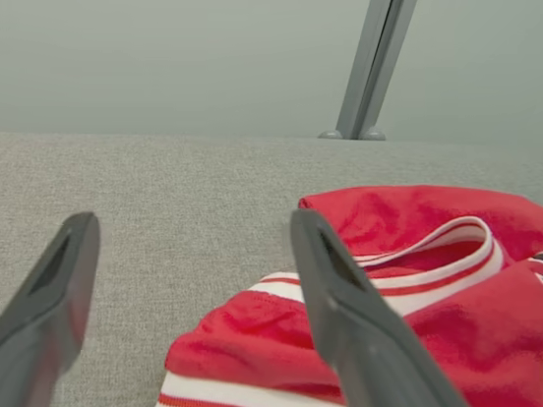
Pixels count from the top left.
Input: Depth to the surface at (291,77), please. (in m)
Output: 0.693 m
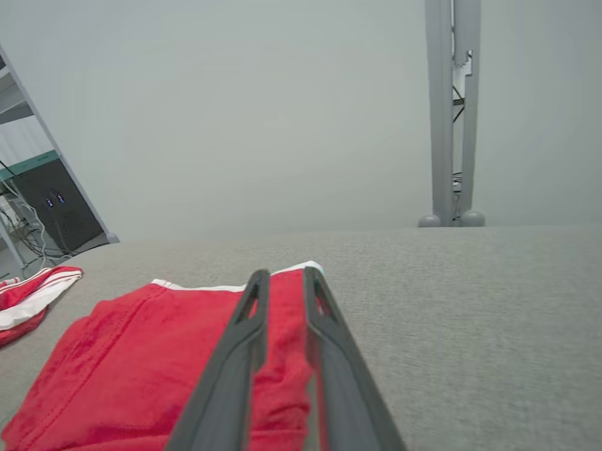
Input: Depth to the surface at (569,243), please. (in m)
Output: 0.264 m
